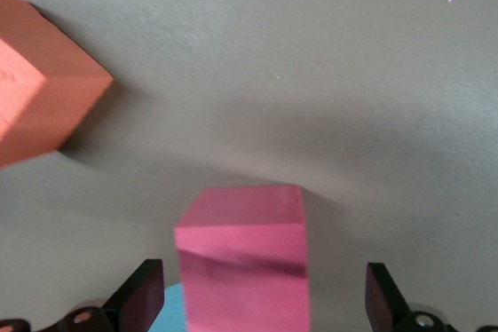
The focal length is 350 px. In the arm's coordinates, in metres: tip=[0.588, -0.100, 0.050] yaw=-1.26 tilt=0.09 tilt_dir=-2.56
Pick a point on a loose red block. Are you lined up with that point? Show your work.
Loose red block: pixel (241, 233)
Going straight down, the gripper lands at: (265, 279)
Offset right in the picture ≈ -0.010 m
Offset up in the picture ≈ 0.025 m
Picture right, in the arm's axes = (cos(yaw), sin(yaw)) = (cos(-1.26), sin(-1.26)) = (0.306, -0.952)
Picture up, in the arm's axes = (-sin(yaw), cos(yaw)) = (0.952, 0.306)
Move = offset right * picture right + offset up * picture up = -0.010 * (0.306, -0.952) + 0.025 * (0.952, 0.306) = (0.021, 0.017) m
Goal = tip + move = (0.588, -0.100) + (0.021, 0.017) = (0.609, -0.083) m
Length of the move = sqrt(0.021^2 + 0.017^2) = 0.027 m
Lined up (within 0.02 m)? 0.027 >= 0.02, so no
